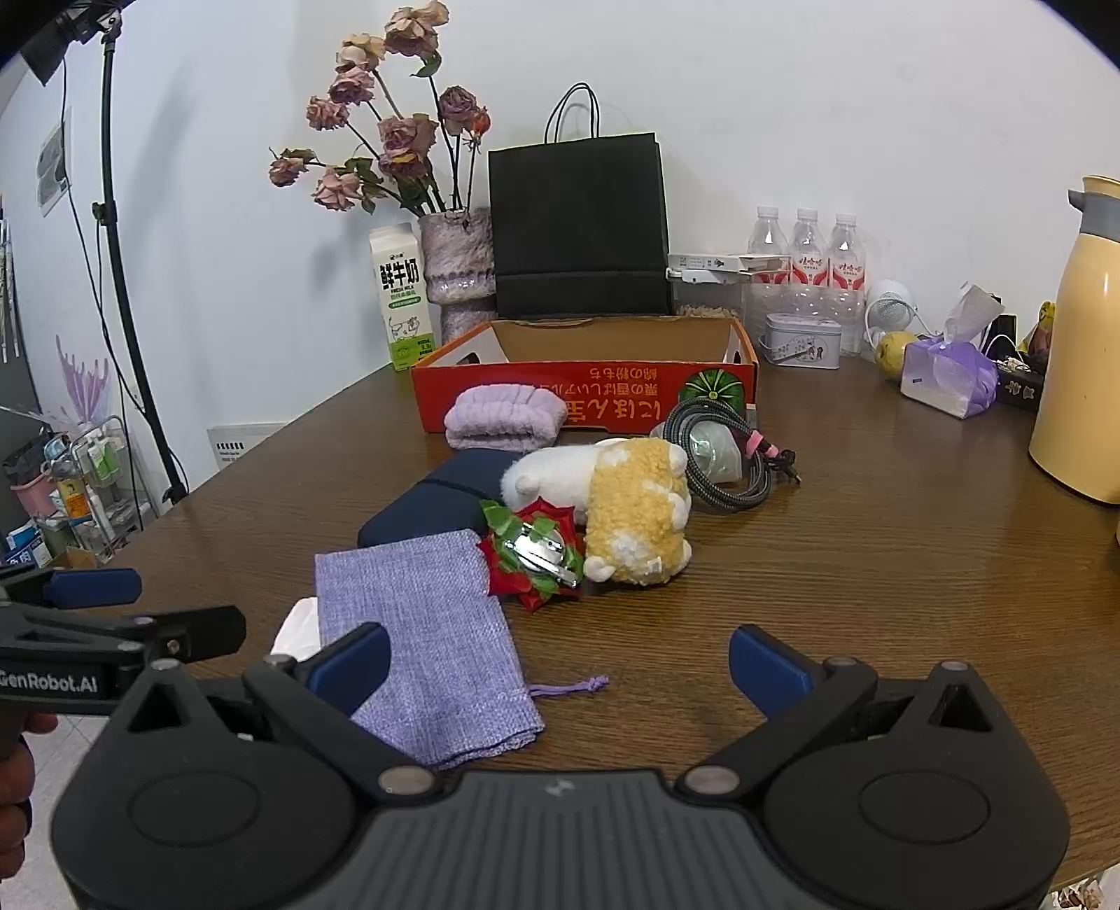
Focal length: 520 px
If this photo were flipped left-to-right, would the lilac woven drawstring pouch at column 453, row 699 appear to the right or left of the white-and-yellow plush toy?
=> right
If the photo were rotated 90 degrees counterclockwise, would the lilac woven drawstring pouch appear above or below the white-and-yellow plush toy?
=> below
Rotating the picture 90 degrees counterclockwise, which would sit farther right, the lilac woven drawstring pouch or the white-and-yellow plush toy?
=> the lilac woven drawstring pouch
